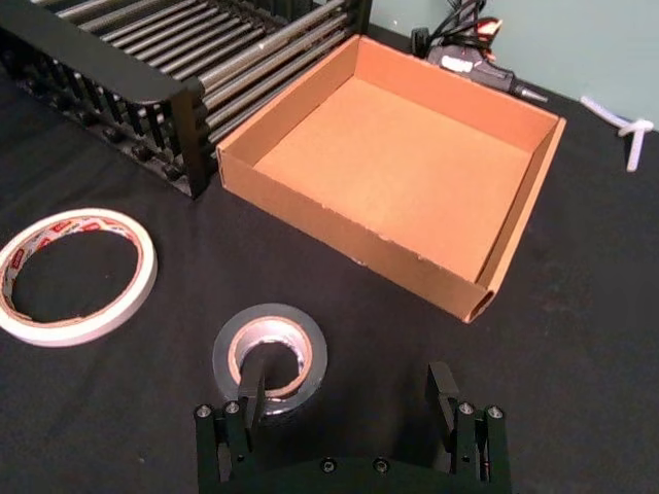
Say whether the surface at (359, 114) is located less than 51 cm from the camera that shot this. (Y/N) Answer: Y
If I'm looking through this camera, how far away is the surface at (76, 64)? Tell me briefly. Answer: The surface at (76, 64) is at a depth of 23 cm.
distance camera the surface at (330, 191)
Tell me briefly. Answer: The range from the camera to the surface at (330, 191) is 31 cm.
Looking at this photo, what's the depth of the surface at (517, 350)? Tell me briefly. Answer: The range from the camera to the surface at (517, 350) is 25 cm.
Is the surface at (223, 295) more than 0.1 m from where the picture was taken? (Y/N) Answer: Y
